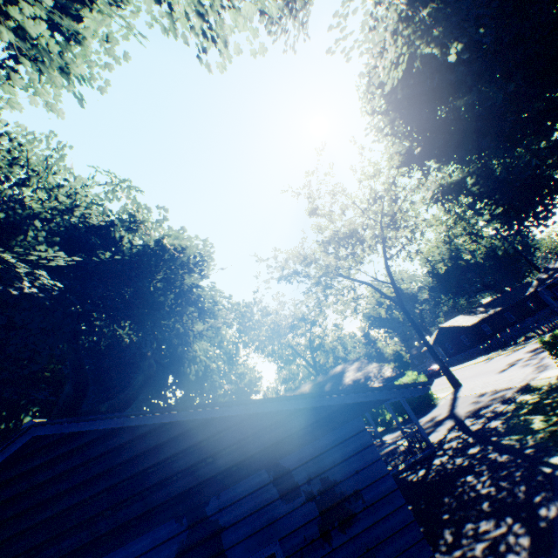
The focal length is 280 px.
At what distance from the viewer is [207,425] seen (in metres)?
5.07

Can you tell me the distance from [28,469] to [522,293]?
64274 mm

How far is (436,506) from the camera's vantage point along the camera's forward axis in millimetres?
8758

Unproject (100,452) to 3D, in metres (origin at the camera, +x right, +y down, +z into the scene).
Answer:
(-3.12, 3.04, 4.88)

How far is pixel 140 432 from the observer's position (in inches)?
198

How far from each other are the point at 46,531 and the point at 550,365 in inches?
965

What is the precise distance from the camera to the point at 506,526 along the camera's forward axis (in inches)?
256

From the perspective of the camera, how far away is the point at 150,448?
16.1 feet

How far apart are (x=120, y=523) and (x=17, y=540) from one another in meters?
1.56

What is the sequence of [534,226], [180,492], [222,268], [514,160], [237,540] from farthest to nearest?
1. [534,226]
2. [514,160]
3. [222,268]
4. [180,492]
5. [237,540]

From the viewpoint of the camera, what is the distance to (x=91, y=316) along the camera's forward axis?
15.1 metres

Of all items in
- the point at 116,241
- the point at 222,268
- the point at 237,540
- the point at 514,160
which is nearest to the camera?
the point at 237,540

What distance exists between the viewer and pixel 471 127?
23719 mm

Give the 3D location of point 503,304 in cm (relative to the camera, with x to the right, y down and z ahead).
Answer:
(3795, 435, 4716)

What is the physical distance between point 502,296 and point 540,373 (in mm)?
43540

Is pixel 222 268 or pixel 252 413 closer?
pixel 252 413

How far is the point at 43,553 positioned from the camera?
4.27 m

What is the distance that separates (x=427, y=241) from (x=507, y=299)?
1755 centimetres

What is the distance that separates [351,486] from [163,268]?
707 inches

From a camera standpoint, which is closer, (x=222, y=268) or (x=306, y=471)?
(x=306, y=471)

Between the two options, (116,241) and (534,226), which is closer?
(116,241)

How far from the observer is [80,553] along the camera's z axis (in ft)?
14.0

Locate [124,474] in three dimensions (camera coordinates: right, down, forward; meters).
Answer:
(-2.62, 3.32, 4.73)
